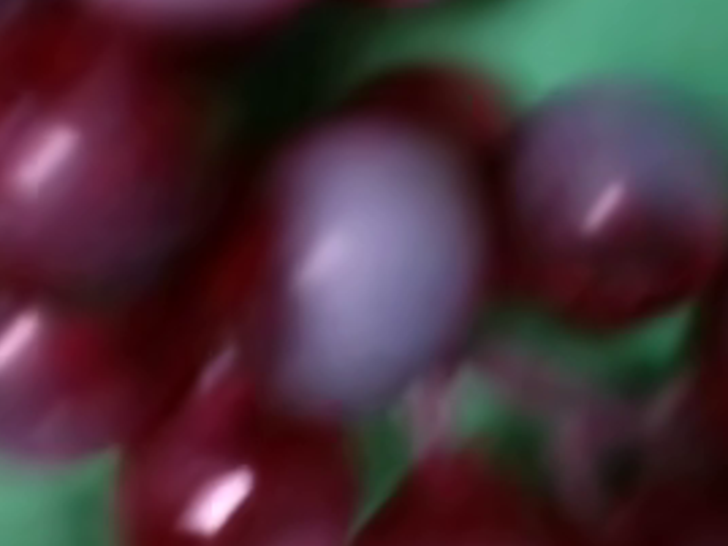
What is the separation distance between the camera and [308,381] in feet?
0.368

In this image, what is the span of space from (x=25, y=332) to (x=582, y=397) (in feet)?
0.139

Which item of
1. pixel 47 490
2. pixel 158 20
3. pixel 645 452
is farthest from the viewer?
pixel 47 490

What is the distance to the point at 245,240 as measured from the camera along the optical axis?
110mm

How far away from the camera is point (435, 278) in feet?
0.363

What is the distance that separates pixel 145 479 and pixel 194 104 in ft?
0.108

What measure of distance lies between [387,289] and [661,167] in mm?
25

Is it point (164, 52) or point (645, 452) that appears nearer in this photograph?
point (164, 52)

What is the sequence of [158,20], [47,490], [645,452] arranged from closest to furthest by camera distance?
[158,20]
[645,452]
[47,490]

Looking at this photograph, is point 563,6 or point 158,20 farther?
point 563,6

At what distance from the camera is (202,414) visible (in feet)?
0.399

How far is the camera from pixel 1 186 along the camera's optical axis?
0.103m

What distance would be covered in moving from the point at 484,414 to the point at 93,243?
0.049 m

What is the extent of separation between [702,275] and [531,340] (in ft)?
0.054

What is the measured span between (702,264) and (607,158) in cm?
1.2

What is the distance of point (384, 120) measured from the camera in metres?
0.114

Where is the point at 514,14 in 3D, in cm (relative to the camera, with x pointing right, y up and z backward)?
(1.3, 2.3, -14.5)

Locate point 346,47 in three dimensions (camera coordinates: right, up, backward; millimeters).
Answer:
(-2, 20, -145)

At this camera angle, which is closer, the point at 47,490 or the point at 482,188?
the point at 482,188

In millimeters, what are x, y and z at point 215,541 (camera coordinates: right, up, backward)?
(-11, -20, -124)

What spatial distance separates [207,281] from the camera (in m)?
0.114

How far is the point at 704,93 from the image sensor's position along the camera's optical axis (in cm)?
14.8

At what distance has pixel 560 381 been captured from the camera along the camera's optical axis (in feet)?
0.427
